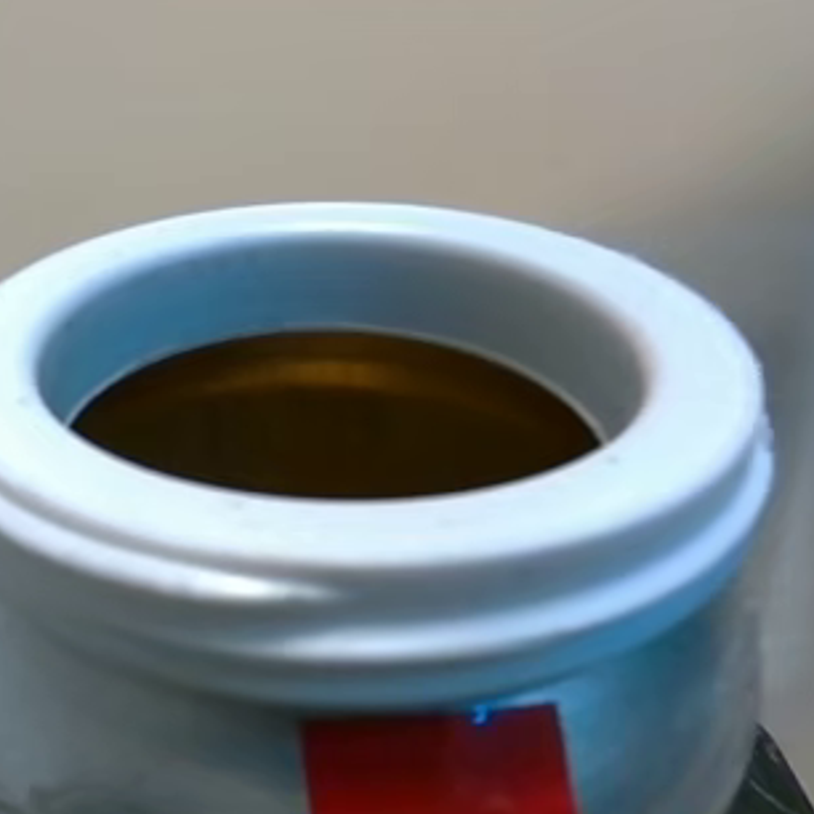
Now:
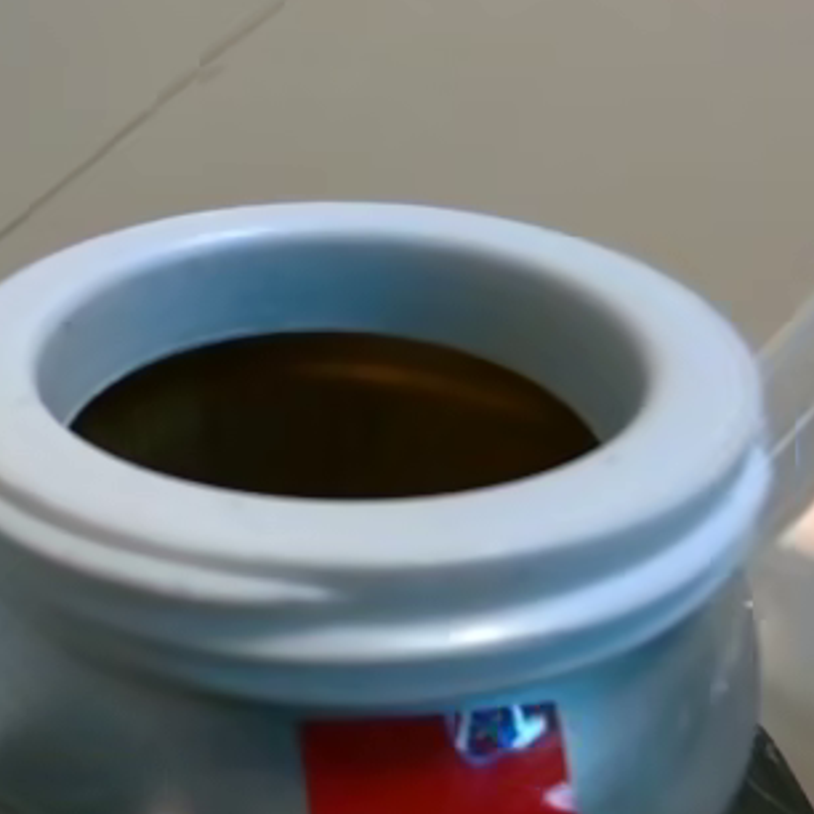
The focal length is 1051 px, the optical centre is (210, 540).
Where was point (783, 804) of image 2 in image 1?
on the gripper
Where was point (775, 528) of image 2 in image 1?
hidden
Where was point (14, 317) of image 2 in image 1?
on the gripper
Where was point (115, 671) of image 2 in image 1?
on the gripper
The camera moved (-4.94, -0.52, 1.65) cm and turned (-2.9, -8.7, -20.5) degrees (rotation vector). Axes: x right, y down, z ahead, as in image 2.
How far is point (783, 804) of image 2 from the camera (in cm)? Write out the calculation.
Same point in image 1: it moves with the camera, so can't triangulate
Estimated depth ≈ 7.9 cm
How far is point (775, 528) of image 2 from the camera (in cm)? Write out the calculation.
Same point in image 1: hidden, so can't triangulate
Estimated depth ≈ 23.2 cm
